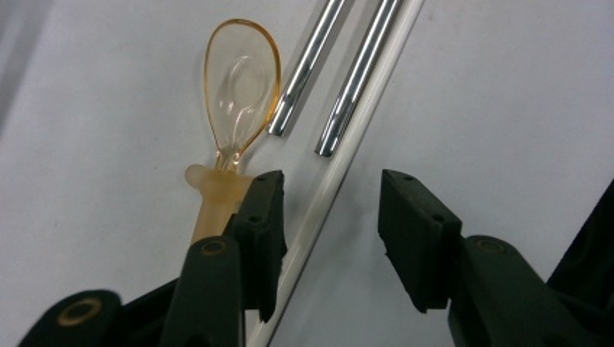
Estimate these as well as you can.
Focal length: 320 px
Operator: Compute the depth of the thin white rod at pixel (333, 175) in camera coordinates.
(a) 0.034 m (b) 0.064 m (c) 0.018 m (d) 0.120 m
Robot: (d)
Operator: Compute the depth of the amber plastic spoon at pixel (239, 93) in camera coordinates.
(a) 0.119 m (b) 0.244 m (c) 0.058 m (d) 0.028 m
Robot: (a)
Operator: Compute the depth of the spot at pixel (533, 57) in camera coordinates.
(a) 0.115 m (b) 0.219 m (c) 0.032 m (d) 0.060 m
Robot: (a)
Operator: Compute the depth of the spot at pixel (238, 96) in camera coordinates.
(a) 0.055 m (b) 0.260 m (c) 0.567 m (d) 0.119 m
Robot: (d)
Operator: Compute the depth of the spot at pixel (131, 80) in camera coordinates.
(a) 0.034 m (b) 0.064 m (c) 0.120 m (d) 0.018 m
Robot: (c)
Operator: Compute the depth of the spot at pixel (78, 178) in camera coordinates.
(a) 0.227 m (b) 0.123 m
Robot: (b)
